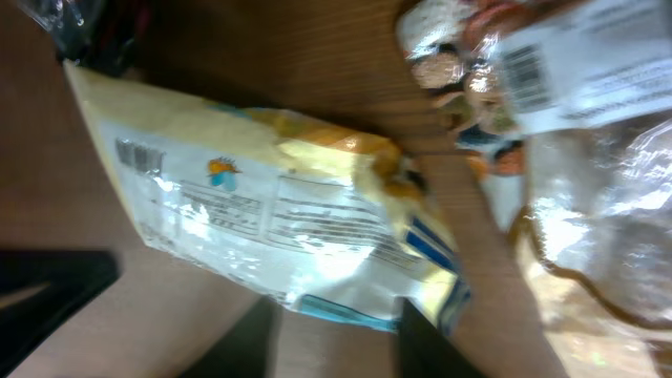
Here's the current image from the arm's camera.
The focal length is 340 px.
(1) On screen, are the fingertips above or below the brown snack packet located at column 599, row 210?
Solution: below
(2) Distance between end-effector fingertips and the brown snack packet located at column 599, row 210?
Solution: 0.121 m
